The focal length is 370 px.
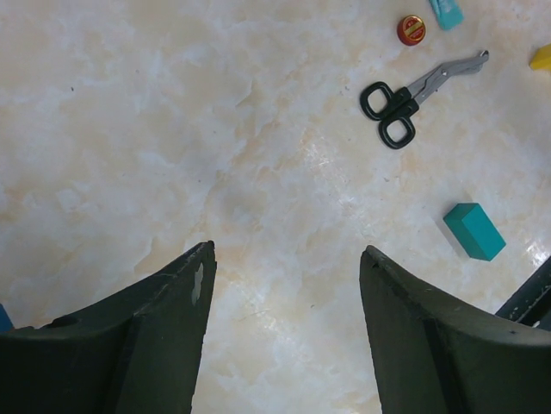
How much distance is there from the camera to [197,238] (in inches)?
11.61

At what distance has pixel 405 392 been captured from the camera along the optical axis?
9.0 cm

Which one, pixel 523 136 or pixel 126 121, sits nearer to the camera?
pixel 126 121

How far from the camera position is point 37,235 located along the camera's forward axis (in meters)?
0.27

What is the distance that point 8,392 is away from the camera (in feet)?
0.15

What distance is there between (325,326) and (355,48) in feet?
0.80

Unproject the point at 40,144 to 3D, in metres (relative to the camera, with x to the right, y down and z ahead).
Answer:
(-0.169, -0.045, 0.269)

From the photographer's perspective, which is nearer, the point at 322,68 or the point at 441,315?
the point at 441,315

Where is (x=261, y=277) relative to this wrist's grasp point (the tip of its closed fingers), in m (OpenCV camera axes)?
(-0.015, 0.038, 0.157)

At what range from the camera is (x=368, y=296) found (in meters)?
0.13

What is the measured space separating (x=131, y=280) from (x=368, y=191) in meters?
0.21

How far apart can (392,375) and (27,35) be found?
317mm

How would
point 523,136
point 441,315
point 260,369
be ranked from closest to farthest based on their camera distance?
1. point 441,315
2. point 260,369
3. point 523,136

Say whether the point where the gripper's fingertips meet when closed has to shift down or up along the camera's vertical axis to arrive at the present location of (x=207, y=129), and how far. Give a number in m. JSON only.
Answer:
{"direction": "up", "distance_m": 0.081}

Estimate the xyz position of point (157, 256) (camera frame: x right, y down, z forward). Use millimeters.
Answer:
(-90, 38, 288)

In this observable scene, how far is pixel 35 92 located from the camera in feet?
0.88

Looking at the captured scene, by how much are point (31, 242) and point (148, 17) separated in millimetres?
188

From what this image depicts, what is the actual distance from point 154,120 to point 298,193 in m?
0.13

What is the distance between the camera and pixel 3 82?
264mm

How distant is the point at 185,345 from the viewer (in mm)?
109

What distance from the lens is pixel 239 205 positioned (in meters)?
0.30

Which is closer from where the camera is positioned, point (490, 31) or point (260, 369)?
point (260, 369)

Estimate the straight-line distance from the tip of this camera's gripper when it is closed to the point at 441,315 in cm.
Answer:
7.8

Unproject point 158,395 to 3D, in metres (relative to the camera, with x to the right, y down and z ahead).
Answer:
(-0.027, 0.044, 0.087)

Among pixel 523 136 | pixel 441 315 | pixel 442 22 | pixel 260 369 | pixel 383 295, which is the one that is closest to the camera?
pixel 441 315

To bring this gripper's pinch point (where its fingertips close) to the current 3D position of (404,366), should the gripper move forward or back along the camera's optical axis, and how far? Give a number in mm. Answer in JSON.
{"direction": "back", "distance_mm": 58}

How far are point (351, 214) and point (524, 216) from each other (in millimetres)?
194
